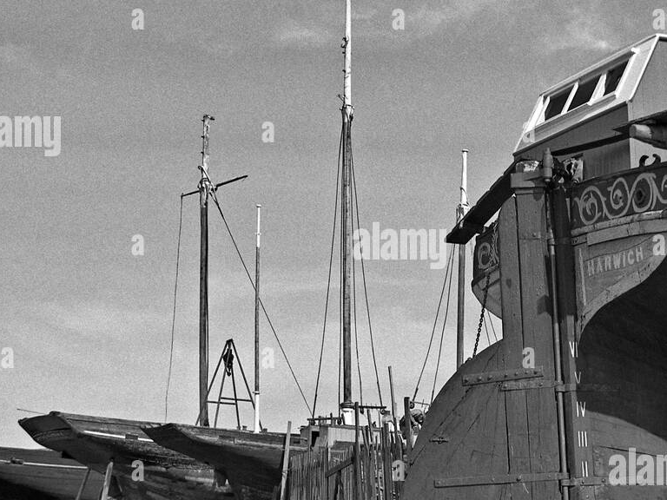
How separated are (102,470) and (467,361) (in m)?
13.8

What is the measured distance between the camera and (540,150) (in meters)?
13.5

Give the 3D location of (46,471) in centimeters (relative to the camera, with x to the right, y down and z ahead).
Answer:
(-703, 546, 2376)

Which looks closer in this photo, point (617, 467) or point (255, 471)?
point (617, 467)

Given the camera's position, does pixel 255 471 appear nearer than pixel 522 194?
No

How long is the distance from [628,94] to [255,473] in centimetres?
1361

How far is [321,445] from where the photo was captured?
2022 cm

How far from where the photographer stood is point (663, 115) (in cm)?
929

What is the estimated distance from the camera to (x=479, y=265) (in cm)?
1204

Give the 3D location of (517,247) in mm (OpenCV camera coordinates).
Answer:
(2107, -26, 10826)

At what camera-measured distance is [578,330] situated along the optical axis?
10197 mm

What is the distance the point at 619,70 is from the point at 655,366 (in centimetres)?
417

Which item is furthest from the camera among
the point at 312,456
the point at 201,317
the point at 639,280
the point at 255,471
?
the point at 201,317

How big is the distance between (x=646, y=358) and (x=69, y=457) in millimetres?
16080

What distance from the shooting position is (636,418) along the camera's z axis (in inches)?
404

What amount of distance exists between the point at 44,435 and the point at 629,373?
50.6 ft

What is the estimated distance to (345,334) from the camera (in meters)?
28.2

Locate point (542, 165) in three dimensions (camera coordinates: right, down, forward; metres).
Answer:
(2.42, -0.98, 10.94)

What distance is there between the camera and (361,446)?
14.5 m

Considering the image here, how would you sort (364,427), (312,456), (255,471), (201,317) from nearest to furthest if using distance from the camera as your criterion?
(364,427) → (312,456) → (255,471) → (201,317)

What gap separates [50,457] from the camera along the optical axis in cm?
3089

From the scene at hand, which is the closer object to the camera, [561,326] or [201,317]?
[561,326]

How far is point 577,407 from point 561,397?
0.68ft
